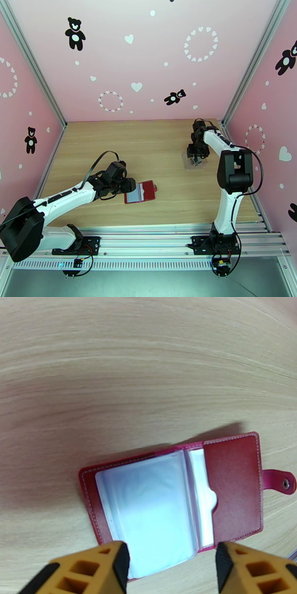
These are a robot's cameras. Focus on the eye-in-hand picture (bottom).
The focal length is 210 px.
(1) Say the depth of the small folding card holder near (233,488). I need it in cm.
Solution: 17.0 centimeters
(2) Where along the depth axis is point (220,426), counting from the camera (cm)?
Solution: 17.6 centimeters
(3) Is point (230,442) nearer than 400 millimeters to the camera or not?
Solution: Yes
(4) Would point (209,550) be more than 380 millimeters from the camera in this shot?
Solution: No
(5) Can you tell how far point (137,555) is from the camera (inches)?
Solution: 5.6 inches
